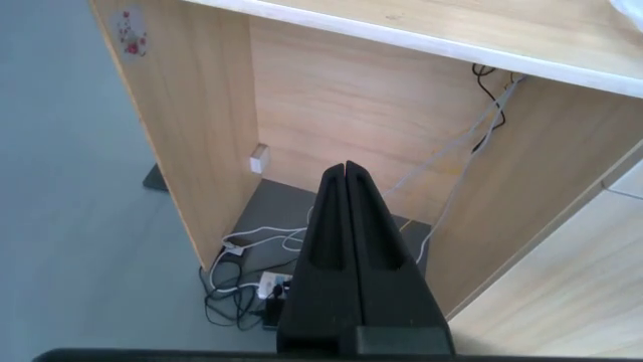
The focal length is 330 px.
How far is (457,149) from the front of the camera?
103.4 cm

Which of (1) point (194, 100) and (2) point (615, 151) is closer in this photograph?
(2) point (615, 151)

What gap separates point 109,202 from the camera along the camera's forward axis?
1.25 meters

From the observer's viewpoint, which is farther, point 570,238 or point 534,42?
point 570,238

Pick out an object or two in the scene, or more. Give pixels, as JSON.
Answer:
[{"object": "floor cables", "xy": [248, 287]}]

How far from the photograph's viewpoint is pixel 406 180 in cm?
118.3

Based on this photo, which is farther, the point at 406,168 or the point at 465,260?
the point at 406,168

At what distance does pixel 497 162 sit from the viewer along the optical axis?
2.698ft

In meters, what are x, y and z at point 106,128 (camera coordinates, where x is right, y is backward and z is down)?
(-0.947, -1.456, -0.256)

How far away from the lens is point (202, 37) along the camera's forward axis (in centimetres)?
72.1

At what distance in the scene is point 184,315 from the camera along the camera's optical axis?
3.397ft

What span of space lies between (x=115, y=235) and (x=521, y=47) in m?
1.29

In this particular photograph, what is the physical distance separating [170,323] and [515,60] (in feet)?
3.59

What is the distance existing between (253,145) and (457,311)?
2.713ft

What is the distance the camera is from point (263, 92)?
3.509ft

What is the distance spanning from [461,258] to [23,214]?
147.6cm

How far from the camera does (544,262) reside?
0.58 m

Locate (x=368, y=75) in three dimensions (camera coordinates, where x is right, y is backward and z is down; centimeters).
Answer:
(12.8, -93.8, -31.1)
